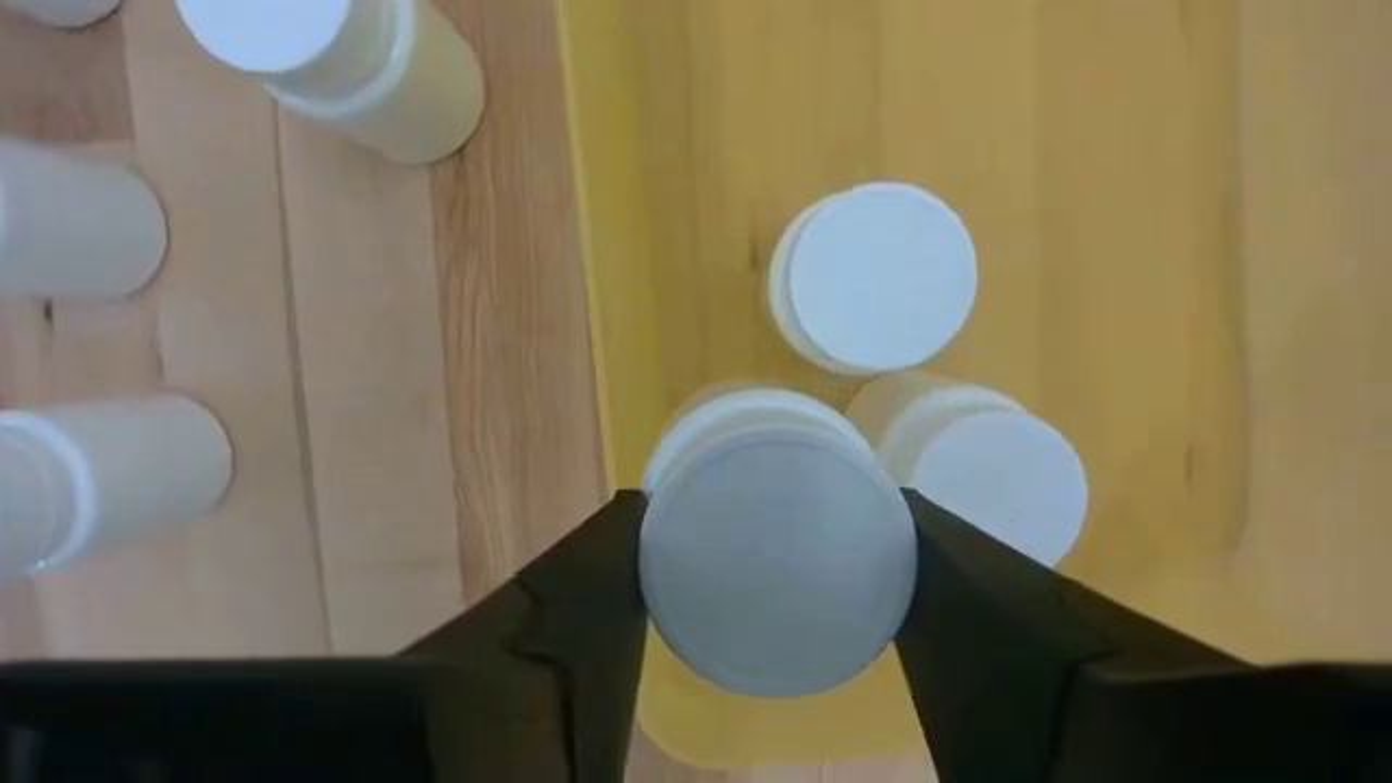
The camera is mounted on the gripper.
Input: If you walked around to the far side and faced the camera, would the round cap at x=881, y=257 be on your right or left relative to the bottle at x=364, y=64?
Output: left
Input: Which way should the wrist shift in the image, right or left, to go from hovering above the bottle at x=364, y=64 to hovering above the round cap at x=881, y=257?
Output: right
